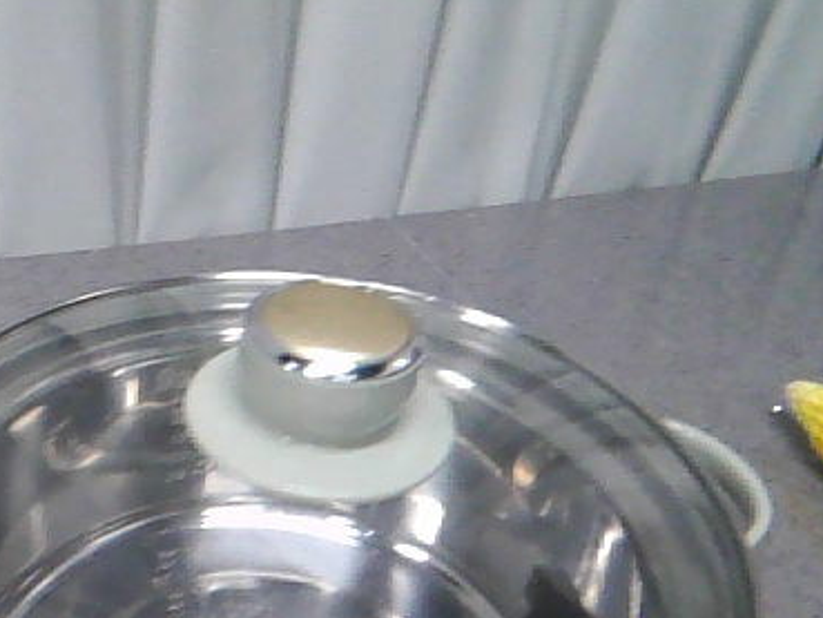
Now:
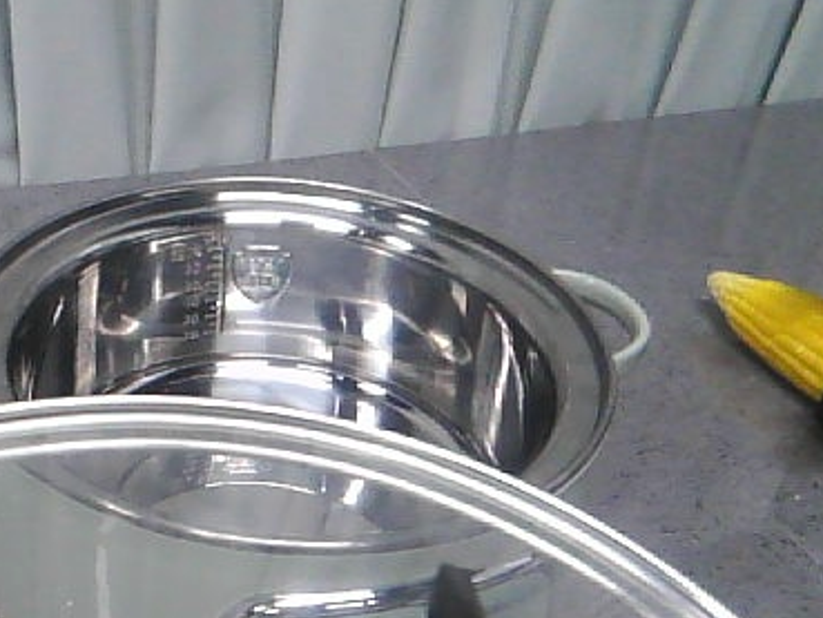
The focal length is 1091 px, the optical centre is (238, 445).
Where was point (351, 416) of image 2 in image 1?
[382, 587]
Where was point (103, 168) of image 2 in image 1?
[84, 239]
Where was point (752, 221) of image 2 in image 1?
out of view
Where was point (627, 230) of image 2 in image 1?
[687, 319]
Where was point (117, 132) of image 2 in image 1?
[99, 199]
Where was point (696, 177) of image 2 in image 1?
[758, 253]
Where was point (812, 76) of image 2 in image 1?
out of view
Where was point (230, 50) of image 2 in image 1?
[231, 106]
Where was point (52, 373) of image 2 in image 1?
out of view
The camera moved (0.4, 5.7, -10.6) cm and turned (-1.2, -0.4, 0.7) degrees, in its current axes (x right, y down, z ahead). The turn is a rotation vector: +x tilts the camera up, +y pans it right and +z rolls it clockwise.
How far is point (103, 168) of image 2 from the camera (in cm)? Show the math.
Same point in image 1: (84, 239)
Lens distortion: small
Without the rotation = (84, 239) rotated by (1.2, 0.4, -0.7) degrees = (88, 217)
Shift in y = 217 - 168 = 49 px
Pixels from centre = 217 - 445 = -228 px
Depth = (focal length * move down - pixels from centre * move ahead) / shift = (1091 * 5.7 - (-228) * (-10.6)) / 49 = (6218.7 - 2416.8) / 49 = 3801.9 / 49 = 77.6 cm
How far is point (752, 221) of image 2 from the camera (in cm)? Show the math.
Same point in image 1: out of view, so can't triangulate
Depth ≈ 79.2 cm
